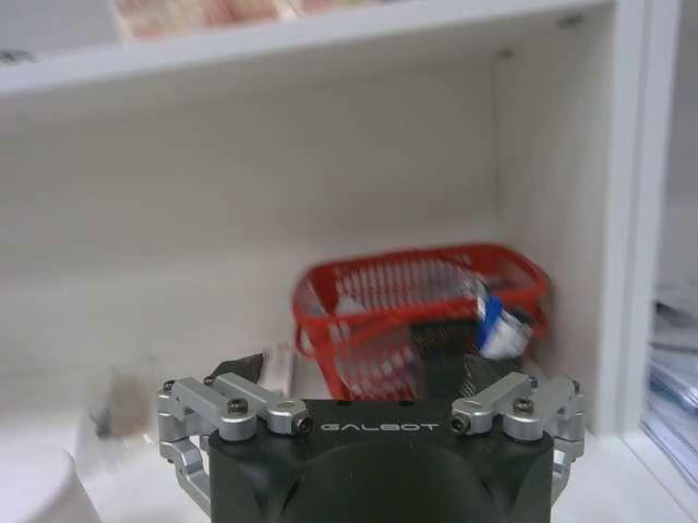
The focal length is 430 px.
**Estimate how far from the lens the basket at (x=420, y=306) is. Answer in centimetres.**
37.9 cm

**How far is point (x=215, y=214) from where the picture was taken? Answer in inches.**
21.4 in

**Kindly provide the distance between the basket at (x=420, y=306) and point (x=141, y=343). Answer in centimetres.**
42.5 cm

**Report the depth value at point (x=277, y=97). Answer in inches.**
19.7 in

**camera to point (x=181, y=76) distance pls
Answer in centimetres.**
31.1 cm

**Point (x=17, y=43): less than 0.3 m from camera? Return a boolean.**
false

